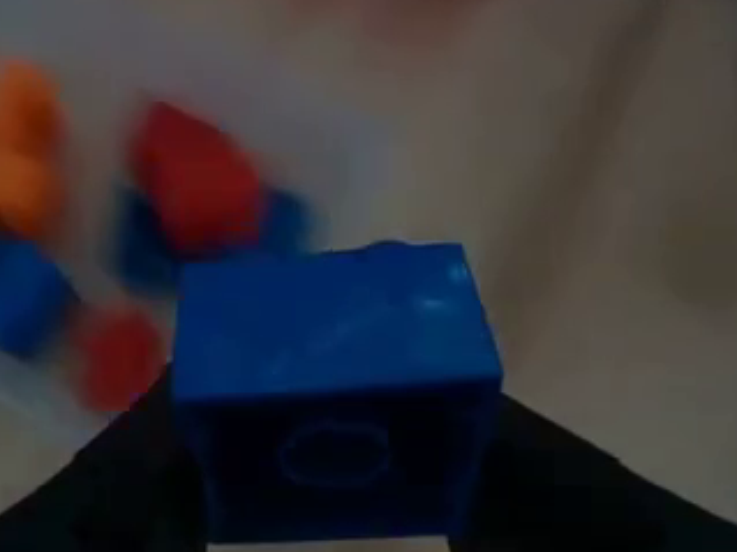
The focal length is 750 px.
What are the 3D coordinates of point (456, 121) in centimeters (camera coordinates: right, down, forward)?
(3.4, -6.3, 31.3)

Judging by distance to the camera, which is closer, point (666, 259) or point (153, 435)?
point (153, 435)

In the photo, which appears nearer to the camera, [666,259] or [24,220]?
[24,220]

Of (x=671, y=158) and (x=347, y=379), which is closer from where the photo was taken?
(x=347, y=379)

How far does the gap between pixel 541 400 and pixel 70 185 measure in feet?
0.636

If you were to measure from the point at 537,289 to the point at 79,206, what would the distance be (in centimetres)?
17.7

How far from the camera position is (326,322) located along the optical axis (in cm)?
7.5

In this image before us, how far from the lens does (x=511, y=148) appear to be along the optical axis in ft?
1.031

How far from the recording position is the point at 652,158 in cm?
32.5

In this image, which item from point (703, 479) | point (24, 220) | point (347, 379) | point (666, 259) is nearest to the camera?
point (347, 379)

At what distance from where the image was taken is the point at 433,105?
1.028 ft

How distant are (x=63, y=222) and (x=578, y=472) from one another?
238 mm

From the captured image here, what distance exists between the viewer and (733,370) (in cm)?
30.3

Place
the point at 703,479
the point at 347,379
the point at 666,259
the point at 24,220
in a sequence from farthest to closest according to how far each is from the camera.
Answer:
the point at 666,259 → the point at 703,479 → the point at 24,220 → the point at 347,379

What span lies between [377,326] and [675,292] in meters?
0.262

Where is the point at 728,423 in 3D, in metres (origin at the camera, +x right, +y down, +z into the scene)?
(0.132, 0.055, 0.297)

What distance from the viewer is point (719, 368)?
0.993 ft

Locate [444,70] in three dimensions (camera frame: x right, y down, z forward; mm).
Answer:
(30, -86, 319)

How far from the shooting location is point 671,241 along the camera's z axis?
0.315 metres

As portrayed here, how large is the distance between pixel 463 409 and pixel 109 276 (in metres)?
0.218

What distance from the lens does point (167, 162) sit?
23.8 centimetres

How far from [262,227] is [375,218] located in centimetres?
5.9

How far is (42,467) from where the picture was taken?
243mm
